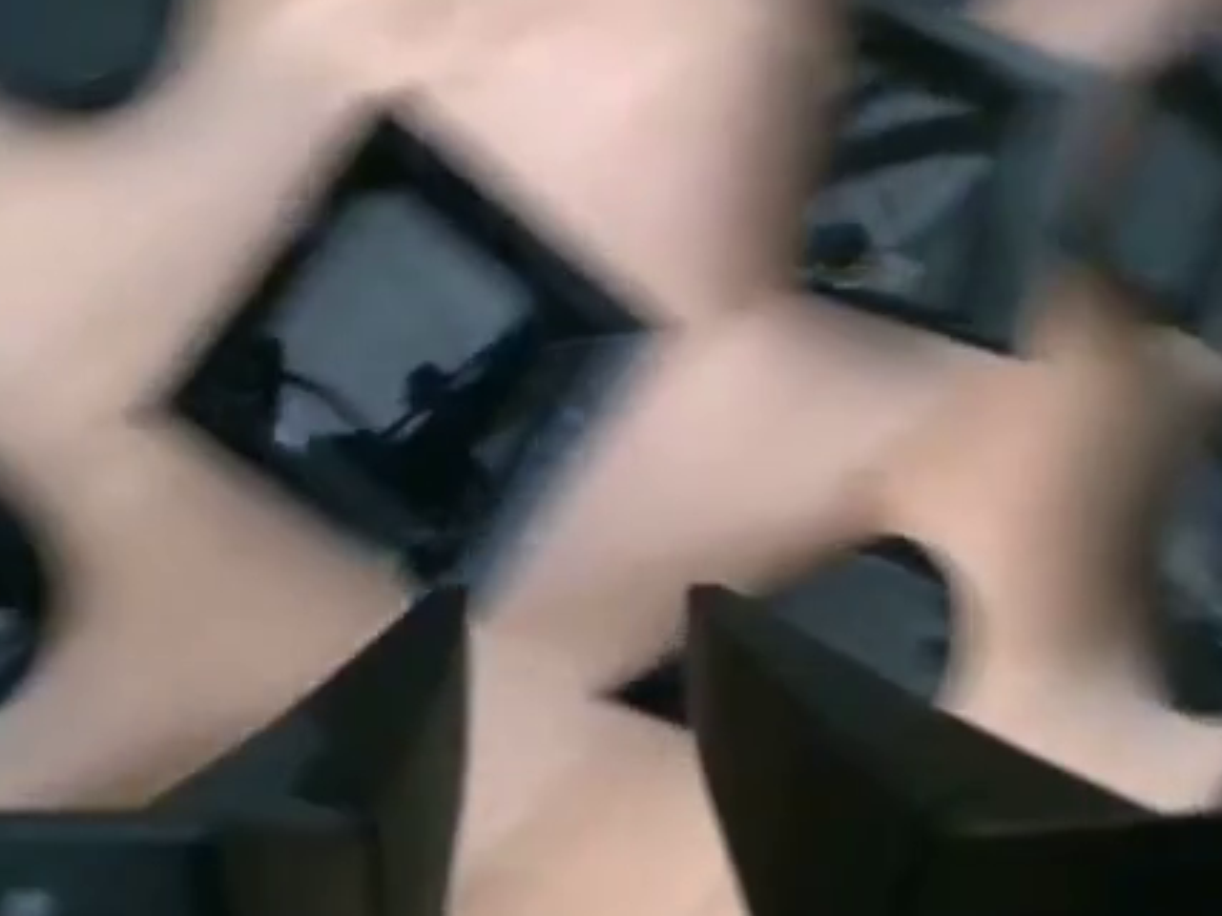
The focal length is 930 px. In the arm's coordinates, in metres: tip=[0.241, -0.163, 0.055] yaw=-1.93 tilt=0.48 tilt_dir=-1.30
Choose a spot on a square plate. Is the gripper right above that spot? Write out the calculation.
Square plate: at (407, 376)
Spot straight below the gripper: (429, 559)
Error right in the picture ~ -0.003 m
Error up in the picture ~ 0.032 m
Picture right, in the arm's axes = (cos(yaw), sin(yaw)) = (cos(-1.93), sin(-1.93)) = (-0.352, -0.936)
Picture up, in the arm's axes = (-sin(yaw), cos(yaw)) = (0.936, -0.352)
Move = error right * picture right + error up * picture up = -0.003 * (-0.352, -0.936) + 0.032 * (0.936, -0.352) = (0.031, -0.008) m
Target = tip + move = (0.241, -0.163) + (0.031, -0.008) = (0.272, -0.171) m
Length of the move = sqrt(0.031**2 + (-0.008)**2) = 0.032 m
Lined up (within 0.02 m)? 0.032 >= 0.02, so no
